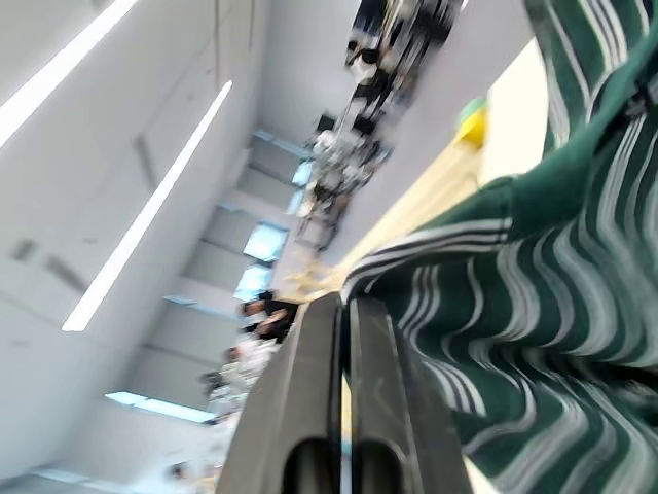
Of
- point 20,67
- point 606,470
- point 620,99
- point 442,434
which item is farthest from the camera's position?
point 20,67

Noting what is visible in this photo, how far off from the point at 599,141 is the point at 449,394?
0.362ft

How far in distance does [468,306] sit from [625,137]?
101 mm

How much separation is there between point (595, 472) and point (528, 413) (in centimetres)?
2.3

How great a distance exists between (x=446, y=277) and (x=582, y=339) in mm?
47

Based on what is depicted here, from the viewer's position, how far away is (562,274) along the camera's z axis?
9.5cm

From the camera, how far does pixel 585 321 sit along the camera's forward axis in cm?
9.4

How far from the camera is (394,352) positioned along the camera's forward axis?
6.2 cm

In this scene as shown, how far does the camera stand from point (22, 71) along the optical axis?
5.445 feet

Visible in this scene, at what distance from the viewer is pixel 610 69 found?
0.14 meters

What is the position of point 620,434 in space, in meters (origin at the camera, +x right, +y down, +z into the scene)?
(0.083, 0.048, 0.088)

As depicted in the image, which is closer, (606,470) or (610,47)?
(606,470)

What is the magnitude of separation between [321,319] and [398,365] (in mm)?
19

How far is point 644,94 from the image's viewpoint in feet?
0.39

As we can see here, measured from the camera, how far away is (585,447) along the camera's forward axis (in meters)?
0.09

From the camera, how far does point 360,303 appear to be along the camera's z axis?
7.5 cm

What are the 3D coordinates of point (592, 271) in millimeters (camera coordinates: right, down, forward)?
(77, 1, 93)

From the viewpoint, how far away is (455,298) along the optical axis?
9.4 cm

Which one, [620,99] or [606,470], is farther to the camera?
[620,99]

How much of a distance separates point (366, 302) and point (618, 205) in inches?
4.55

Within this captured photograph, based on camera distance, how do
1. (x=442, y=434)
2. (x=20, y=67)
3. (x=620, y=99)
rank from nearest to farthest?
1. (x=442, y=434)
2. (x=620, y=99)
3. (x=20, y=67)

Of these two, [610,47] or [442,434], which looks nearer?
[442,434]

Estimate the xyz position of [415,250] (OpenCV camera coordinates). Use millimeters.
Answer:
(21, -4, 81)
